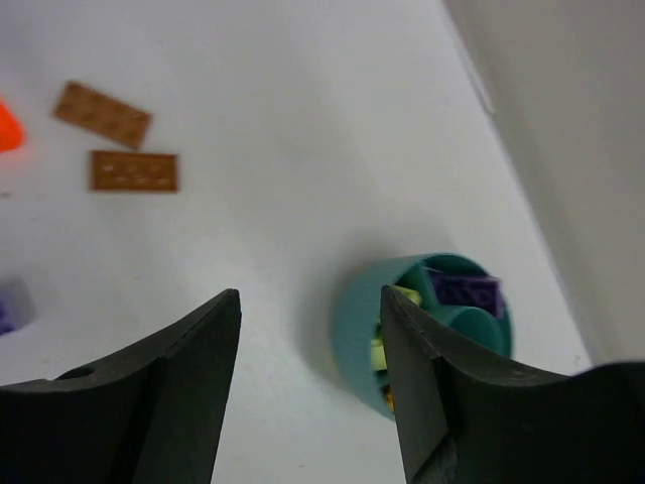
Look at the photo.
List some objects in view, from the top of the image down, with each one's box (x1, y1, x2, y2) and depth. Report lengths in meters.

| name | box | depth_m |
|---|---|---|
| brown rectangular block | [53, 81, 152, 150] | 0.303 |
| orange object | [0, 101, 24, 152] | 0.283 |
| brown rectangular block | [90, 150, 178, 192] | 0.309 |
| teal cup | [331, 253, 512, 418] | 0.327 |
| purple block | [428, 269, 504, 318] | 0.338 |
| purple block | [0, 293, 17, 336] | 0.263 |

